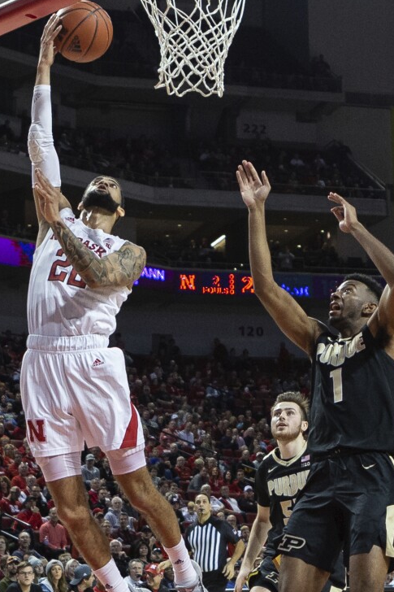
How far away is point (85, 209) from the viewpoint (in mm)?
6151

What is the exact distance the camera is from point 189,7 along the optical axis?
12.5m

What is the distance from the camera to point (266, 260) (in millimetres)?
5732

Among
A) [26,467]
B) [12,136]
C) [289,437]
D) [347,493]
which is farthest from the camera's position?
[12,136]

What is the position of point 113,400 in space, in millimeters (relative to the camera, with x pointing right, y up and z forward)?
(-432, -539, 5850)

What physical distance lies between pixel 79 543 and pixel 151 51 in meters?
32.6

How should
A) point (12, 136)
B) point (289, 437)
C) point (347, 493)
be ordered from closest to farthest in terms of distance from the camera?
point (347, 493) < point (289, 437) < point (12, 136)

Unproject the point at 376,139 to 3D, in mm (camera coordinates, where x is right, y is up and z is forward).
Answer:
(6138, 5335, 38997)

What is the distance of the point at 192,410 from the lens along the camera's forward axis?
28.6m

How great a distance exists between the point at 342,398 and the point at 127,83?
3088 cm

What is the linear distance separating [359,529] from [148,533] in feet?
43.1

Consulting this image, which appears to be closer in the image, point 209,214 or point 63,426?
point 63,426

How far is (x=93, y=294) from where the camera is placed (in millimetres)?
5886

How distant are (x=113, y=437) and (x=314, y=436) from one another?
104cm

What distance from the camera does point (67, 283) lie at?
231 inches

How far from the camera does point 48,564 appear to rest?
1420cm

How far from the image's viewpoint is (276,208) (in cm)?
3617

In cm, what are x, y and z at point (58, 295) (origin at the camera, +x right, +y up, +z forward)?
(-71, 0, 587)

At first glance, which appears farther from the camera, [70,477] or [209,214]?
[209,214]

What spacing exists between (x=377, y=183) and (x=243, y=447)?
48.7 feet

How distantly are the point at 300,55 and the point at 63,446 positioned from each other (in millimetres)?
34488

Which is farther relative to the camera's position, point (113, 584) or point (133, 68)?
point (133, 68)

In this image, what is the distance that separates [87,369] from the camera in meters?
5.83
